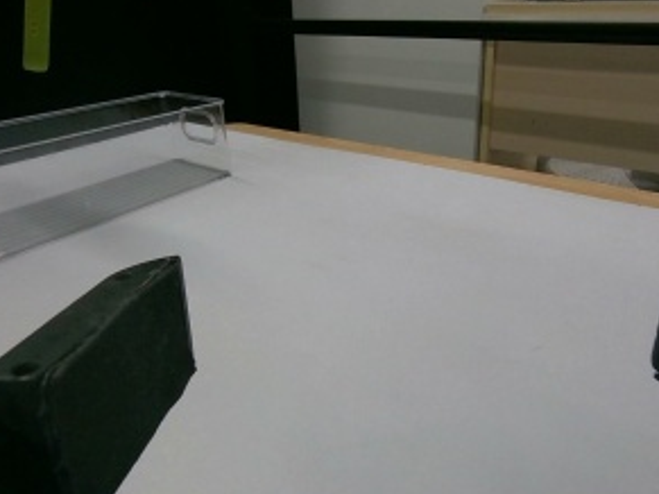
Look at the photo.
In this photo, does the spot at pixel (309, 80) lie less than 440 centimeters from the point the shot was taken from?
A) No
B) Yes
B
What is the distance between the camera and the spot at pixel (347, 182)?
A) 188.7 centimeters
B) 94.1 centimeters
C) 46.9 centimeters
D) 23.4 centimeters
C
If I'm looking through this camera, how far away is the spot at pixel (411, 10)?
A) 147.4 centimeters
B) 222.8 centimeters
A
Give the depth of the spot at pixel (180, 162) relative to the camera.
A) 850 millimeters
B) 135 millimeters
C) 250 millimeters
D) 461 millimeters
D
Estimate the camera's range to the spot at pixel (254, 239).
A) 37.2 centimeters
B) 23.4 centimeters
A
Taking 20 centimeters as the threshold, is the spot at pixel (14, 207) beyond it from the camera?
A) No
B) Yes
B
